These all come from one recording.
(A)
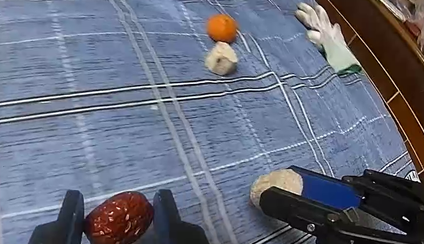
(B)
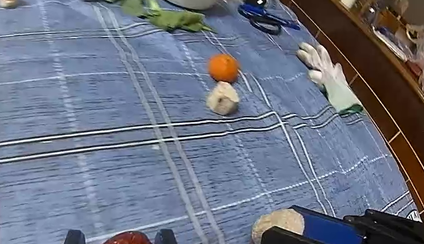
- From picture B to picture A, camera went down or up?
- down
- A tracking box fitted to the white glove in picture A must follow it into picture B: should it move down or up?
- down
